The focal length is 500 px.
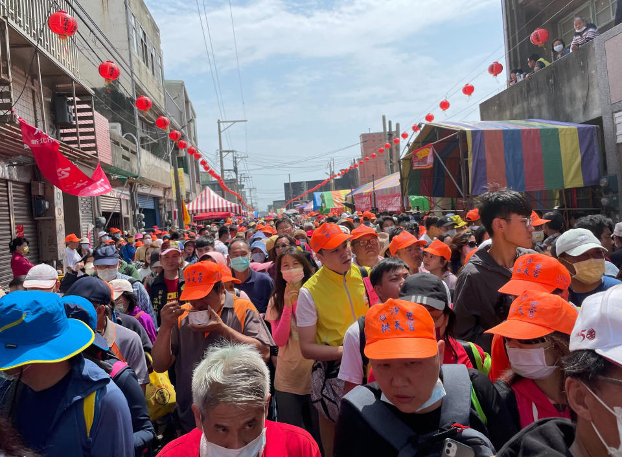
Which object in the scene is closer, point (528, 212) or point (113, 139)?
point (528, 212)

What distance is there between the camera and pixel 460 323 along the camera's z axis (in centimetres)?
344

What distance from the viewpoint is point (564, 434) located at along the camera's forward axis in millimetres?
1518

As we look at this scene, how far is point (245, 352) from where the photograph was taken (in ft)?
7.02

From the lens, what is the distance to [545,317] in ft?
7.70

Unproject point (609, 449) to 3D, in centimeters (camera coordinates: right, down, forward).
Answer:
(82, 60, 136)

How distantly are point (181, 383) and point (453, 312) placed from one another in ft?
6.36

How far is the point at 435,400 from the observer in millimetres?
2051

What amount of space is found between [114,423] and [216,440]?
0.55 m

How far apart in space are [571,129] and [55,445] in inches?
508

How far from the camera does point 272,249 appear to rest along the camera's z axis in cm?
716

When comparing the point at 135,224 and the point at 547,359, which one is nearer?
the point at 547,359

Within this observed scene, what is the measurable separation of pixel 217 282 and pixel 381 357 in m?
1.84

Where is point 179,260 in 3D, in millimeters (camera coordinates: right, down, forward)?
(-1660, 410, 6277)

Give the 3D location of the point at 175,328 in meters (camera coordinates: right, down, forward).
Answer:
(-1.00, 0.73, 3.65)

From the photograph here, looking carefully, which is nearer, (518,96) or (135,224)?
(518,96)

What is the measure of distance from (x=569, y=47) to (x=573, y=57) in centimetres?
270

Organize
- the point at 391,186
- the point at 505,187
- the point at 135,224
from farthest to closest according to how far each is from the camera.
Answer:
the point at 135,224 > the point at 391,186 > the point at 505,187

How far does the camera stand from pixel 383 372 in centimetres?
212

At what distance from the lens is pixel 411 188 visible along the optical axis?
17125 millimetres

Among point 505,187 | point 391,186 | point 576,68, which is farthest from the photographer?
point 391,186

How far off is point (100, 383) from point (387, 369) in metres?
1.27

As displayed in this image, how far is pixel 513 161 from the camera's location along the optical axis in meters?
11.7
